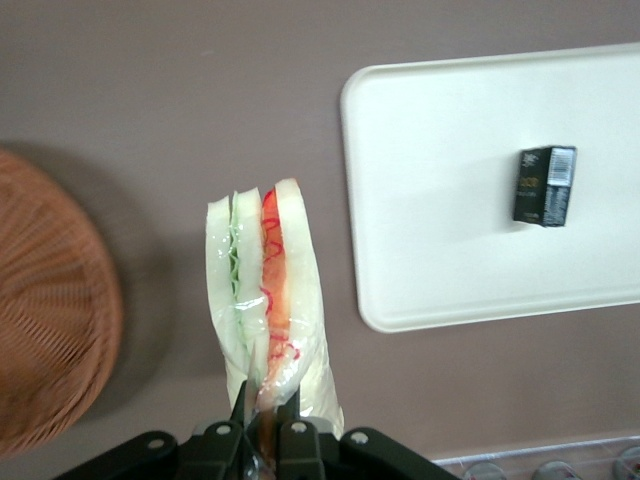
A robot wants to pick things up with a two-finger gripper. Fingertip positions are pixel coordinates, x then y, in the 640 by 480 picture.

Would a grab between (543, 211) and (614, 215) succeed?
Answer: No

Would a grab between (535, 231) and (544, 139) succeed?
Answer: Yes

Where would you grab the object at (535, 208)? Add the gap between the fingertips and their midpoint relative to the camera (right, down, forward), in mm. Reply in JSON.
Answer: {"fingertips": [[515, 226], [564, 144]], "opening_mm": 90, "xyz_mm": [211, -58, 376]}

